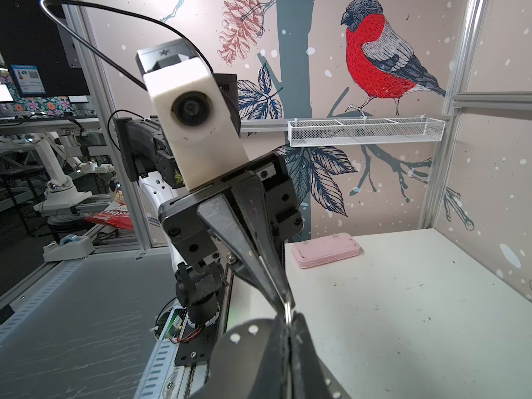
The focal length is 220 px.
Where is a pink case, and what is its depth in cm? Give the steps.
Position in the image: (325, 250)
Edges: (294, 257), (356, 242)
Size in the image = √((356 − 294)² + (257 − 242)²) = 64 px
Actual size ≈ 20.4 cm
Depth = focal length × actual size ÷ size in the image = 220 × 20.4 ÷ 64 = 70.1 cm
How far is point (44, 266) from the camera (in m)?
0.685
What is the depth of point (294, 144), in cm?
62.8
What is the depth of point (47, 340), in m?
0.473
